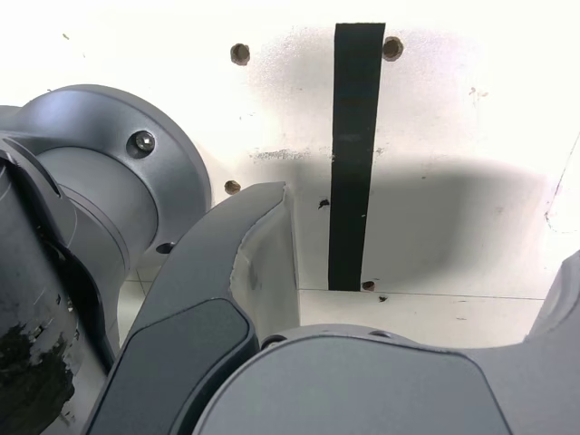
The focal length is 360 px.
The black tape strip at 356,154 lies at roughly 175 mm from the camera.
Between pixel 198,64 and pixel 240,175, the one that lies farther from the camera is pixel 240,175.
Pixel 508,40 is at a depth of 142 mm.
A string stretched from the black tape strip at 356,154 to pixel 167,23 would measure 103 mm.
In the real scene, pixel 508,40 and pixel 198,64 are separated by 131 mm, point to point.
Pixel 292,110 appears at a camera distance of 165 mm.
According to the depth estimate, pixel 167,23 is 149 mm from the camera.
